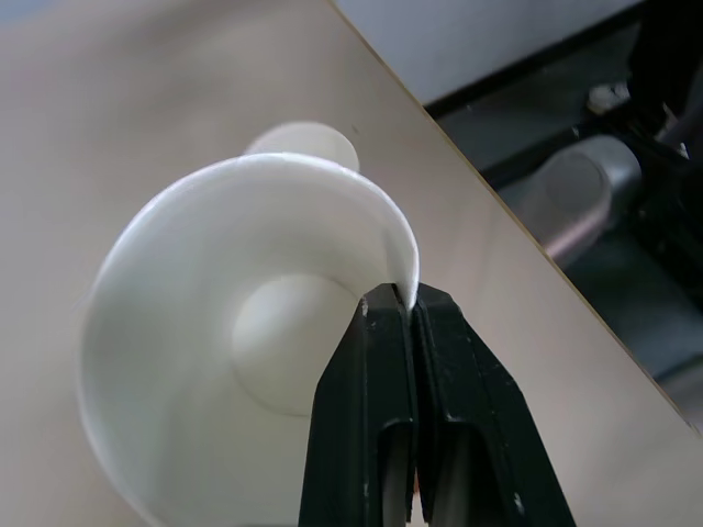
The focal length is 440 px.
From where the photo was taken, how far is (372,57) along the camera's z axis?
377mm

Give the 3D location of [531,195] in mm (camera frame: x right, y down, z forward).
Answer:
(191, -74, 460)

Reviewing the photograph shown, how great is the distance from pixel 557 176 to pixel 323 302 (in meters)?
0.37

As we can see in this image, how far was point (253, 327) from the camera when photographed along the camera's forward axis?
0.460 feet

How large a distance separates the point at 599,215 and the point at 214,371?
411mm

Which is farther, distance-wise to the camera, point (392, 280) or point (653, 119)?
point (653, 119)

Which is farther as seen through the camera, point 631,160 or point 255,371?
point 631,160

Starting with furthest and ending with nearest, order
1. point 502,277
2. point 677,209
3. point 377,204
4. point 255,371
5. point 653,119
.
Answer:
1. point 653,119
2. point 677,209
3. point 502,277
4. point 255,371
5. point 377,204

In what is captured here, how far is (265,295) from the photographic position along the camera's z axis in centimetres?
14.1

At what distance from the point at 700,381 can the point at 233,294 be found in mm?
442

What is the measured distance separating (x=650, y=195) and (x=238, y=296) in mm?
402

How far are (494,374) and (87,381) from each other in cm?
7.2

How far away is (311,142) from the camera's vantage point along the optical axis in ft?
0.82

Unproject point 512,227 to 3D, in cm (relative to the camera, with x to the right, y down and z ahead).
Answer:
(10.9, -2.5, 29.5)

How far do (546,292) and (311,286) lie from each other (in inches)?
7.43

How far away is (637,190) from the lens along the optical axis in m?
0.40

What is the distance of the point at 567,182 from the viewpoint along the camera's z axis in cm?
42.5

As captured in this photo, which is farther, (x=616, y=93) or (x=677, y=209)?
(x=616, y=93)

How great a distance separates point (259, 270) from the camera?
133 millimetres

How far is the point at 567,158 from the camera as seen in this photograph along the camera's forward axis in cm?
42.0

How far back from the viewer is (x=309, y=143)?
0.25 m

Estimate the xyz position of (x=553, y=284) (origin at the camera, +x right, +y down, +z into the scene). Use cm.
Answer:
(12.8, 1.3, 27.4)

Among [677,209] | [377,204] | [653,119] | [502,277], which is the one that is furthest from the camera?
[653,119]
